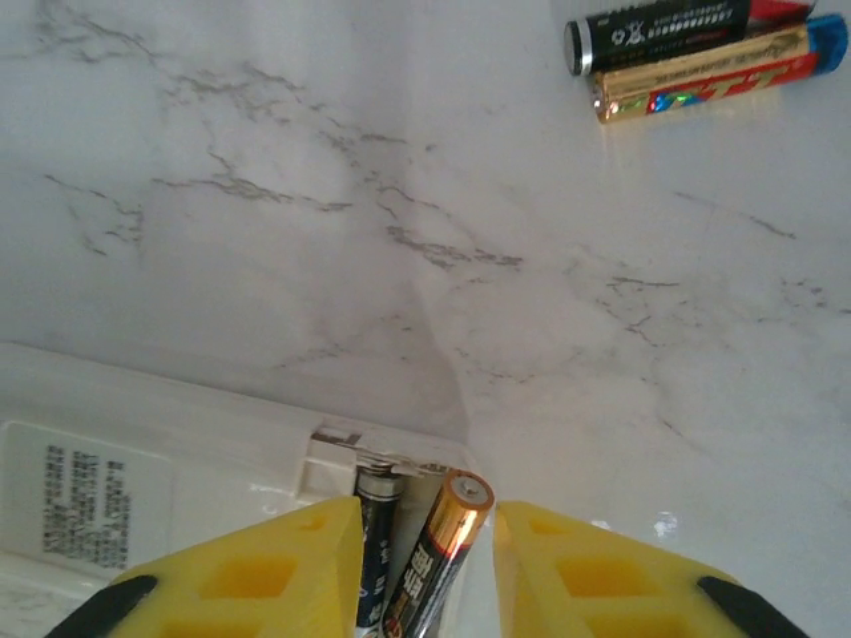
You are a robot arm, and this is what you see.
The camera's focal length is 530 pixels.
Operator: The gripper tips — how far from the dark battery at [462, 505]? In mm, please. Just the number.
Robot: 8
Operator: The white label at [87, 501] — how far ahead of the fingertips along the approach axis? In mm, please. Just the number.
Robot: 15
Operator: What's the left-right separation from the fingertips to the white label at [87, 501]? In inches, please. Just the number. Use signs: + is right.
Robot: -2.9
